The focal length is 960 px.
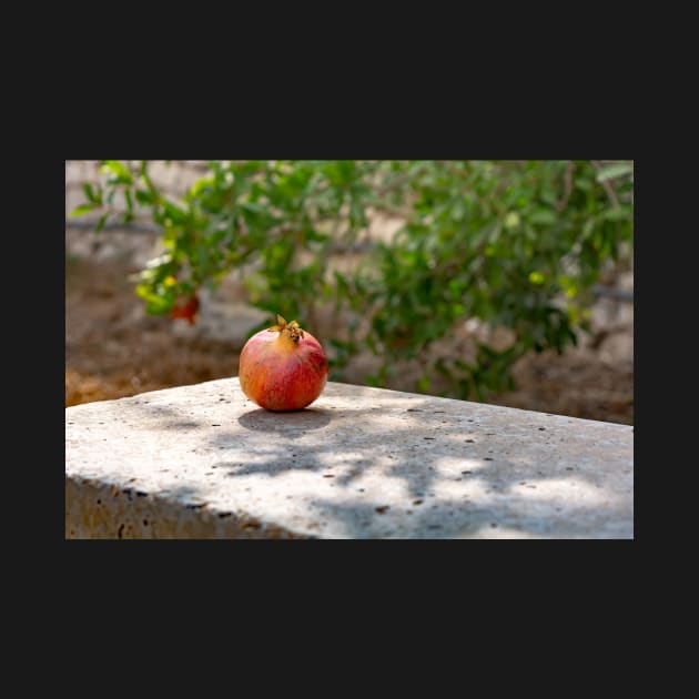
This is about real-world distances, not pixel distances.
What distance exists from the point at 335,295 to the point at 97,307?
2481mm

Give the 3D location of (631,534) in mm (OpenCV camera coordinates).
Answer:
(481, 315, 1639)

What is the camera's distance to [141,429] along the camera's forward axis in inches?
88.9

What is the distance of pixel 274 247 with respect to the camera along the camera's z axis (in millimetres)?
4160

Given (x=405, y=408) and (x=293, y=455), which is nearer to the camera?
(x=293, y=455)

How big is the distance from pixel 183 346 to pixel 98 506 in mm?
3721

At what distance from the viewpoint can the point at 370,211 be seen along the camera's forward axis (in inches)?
243

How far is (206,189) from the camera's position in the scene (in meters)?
3.85

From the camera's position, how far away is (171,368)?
5145mm

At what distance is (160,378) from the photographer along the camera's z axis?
500cm

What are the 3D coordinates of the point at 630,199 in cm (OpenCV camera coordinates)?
(114, -61, 391)

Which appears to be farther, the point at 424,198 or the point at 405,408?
the point at 424,198

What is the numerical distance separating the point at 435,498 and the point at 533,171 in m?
2.36

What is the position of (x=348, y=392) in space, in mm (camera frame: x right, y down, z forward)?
(-2, 121, 2715)

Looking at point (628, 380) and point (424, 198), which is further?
point (628, 380)

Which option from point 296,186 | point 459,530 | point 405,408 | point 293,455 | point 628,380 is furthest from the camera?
point 628,380

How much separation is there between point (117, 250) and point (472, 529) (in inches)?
226

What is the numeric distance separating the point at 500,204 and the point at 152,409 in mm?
1868

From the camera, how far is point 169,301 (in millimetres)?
3887

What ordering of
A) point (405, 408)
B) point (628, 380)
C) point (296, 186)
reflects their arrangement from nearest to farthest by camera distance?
point (405, 408), point (296, 186), point (628, 380)

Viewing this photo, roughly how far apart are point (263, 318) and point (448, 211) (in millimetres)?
2308

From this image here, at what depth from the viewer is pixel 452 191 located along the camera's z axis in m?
3.97

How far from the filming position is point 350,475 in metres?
1.91
